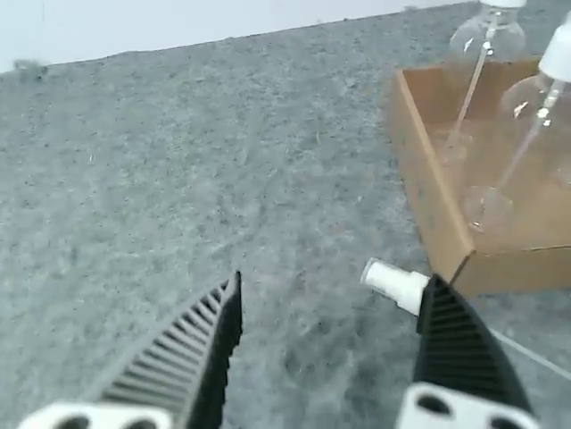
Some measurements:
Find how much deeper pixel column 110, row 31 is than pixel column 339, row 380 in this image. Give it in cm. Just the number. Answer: 22.7
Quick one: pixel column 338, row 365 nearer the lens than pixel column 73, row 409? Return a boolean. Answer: false
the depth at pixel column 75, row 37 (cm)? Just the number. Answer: 41.8
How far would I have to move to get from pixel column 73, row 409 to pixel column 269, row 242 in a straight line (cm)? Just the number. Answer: 16.9
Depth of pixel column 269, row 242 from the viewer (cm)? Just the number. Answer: 23.8
